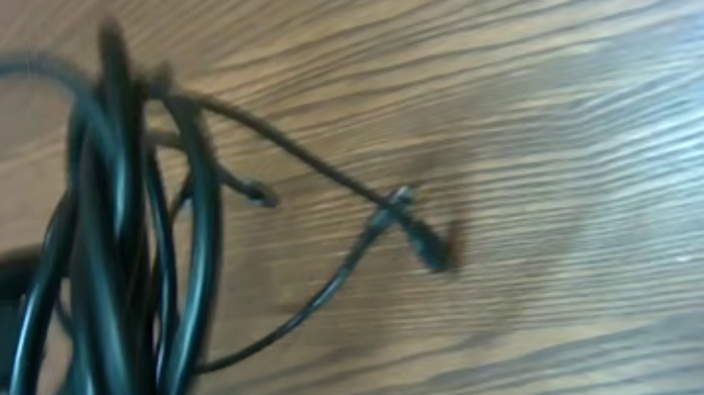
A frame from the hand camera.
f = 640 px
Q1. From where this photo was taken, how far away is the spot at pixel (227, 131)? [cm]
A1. The spot at pixel (227, 131) sits about 36.1 cm away.

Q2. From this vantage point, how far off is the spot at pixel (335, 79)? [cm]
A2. Roughly 31.9 cm from the viewpoint.

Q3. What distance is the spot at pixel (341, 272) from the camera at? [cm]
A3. Estimated at 31.8 cm.

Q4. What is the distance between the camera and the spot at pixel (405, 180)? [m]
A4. 0.298 m, roughly.

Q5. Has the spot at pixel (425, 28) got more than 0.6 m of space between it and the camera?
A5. no

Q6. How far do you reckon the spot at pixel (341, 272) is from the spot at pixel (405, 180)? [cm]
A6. ~5.8 cm

